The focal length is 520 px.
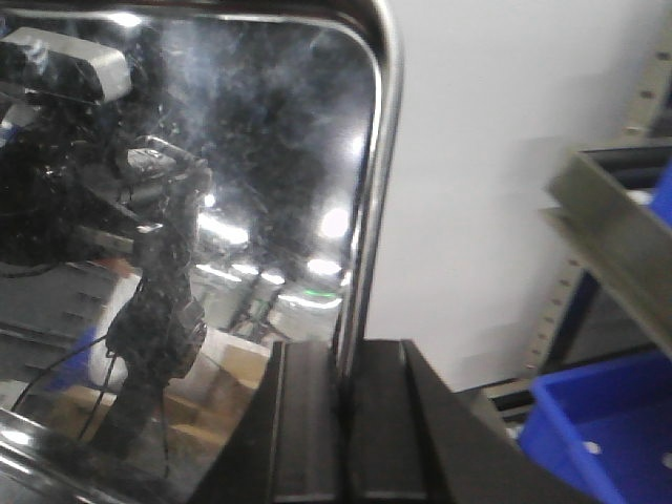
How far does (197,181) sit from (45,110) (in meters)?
0.057

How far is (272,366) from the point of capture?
102 millimetres

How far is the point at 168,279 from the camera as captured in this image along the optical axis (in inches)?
6.62

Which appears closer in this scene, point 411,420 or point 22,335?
point 411,420

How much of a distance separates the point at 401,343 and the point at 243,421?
38mm

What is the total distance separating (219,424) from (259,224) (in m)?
0.070

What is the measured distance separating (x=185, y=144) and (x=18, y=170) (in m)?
0.066

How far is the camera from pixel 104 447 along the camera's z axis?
7.32 inches

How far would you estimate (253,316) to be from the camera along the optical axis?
0.162 metres

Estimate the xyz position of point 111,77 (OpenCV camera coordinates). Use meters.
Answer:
(-0.068, -0.048, 0.158)

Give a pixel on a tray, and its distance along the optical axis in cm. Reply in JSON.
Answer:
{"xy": [210, 210], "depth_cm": 16.1}

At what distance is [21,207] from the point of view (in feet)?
0.594

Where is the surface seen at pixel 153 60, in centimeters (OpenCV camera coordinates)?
(-5.4, -5.3, 15.7)

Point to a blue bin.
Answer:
(603, 431)

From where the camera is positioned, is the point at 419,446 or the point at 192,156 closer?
the point at 419,446

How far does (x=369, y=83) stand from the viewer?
140 mm

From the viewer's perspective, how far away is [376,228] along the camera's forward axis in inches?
4.57

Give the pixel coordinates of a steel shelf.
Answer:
(620,230)

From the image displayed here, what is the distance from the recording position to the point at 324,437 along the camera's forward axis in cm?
8.4

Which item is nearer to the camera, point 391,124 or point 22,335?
point 391,124
